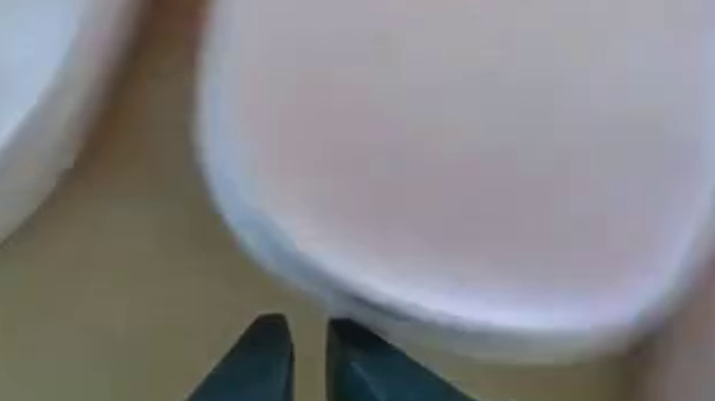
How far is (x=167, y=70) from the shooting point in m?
0.124

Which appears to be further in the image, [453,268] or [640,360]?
[640,360]

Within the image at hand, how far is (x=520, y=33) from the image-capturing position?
10.9cm

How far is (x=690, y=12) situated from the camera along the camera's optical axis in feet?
0.370

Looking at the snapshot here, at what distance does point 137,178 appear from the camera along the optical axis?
0.122 meters

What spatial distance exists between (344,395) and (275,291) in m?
0.034

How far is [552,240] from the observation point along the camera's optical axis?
0.333 feet

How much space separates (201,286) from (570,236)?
0.190 ft

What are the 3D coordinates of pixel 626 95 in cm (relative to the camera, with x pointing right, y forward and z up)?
(3.6, 10.9, 1.4)

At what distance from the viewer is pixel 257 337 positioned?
9.4 cm

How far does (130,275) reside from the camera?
0.121 m

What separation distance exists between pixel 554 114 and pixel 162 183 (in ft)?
0.203

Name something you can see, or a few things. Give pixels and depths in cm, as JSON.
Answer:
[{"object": "pink slide", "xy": [455, 109], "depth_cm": 10.5}]

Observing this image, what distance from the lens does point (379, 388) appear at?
83 mm

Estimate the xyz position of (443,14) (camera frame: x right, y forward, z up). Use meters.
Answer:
(0.012, 0.108, 0.026)

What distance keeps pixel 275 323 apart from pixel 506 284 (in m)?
0.030

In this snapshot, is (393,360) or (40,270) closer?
(393,360)
